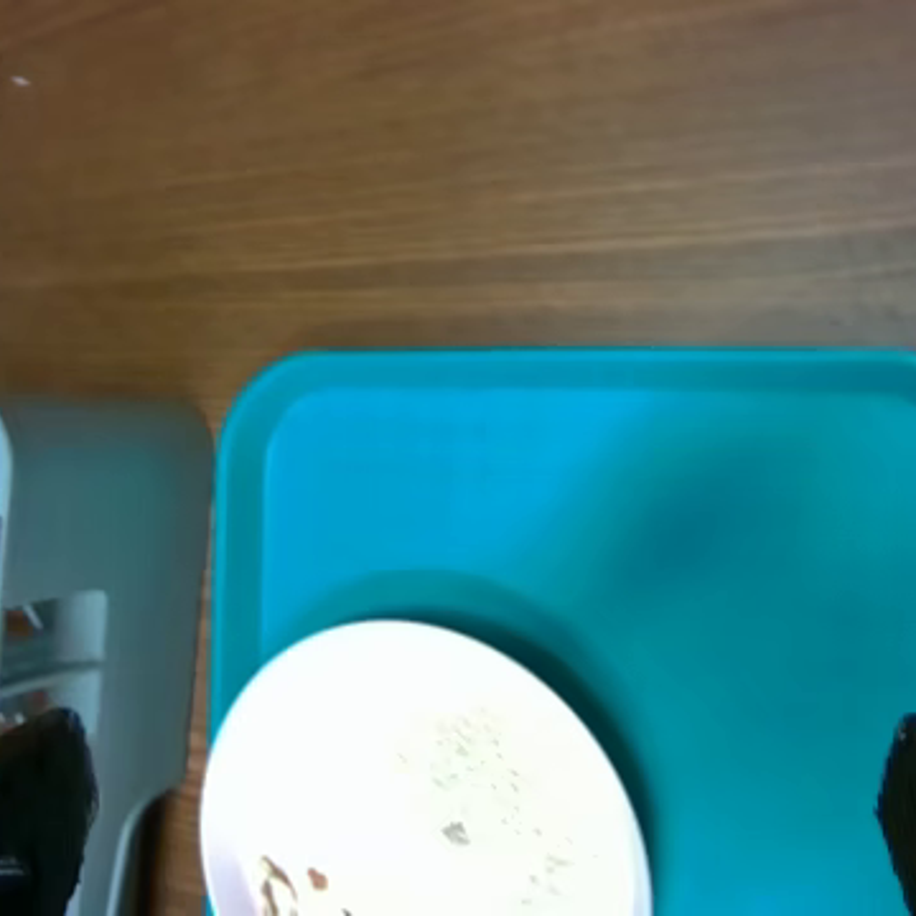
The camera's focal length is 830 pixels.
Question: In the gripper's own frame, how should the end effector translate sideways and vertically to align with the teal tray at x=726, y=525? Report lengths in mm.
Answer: right: 87 mm, then down: 77 mm

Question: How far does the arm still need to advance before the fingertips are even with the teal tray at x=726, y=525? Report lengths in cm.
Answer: 19.1 cm

